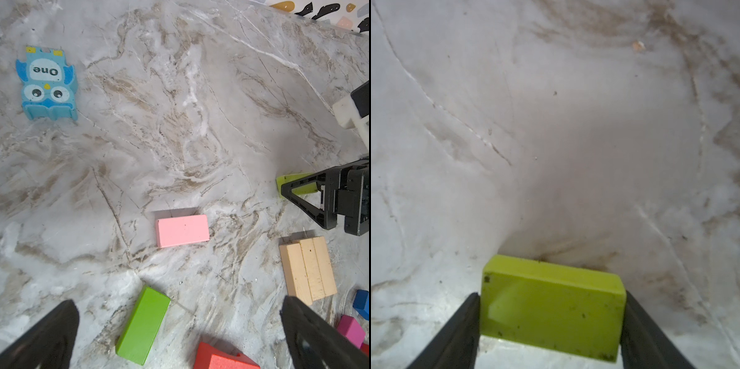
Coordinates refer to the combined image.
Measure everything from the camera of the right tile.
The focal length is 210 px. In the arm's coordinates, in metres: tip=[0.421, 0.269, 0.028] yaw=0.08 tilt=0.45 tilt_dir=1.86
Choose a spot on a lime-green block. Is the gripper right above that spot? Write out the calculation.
Lime-green block: at (551, 308)
Spot straight below the gripper: (546, 302)
Offset right in the picture ≈ 0.003 m
Offset up in the picture ≈ 0.003 m
Picture right, in the arm's axes = (cos(yaw), sin(yaw)) = (cos(0.08), sin(0.08)) = (0.997, 0.080)
Picture up, in the arm's axes = (-sin(yaw), cos(yaw)) = (-0.080, 0.997)
Move = offset right × picture right + offset up × picture up = 0.003 × (0.997, 0.080) + 0.003 × (-0.080, 0.997) = (0.003, 0.003) m
Goal = tip + move = (0.421, 0.269) + (0.003, 0.003) = (0.424, 0.272) m
Distance to move = √(0.003² + 0.003²) = 0.004 m
Lined up (within 0.02 m)? 0.004 < 0.02, so yes
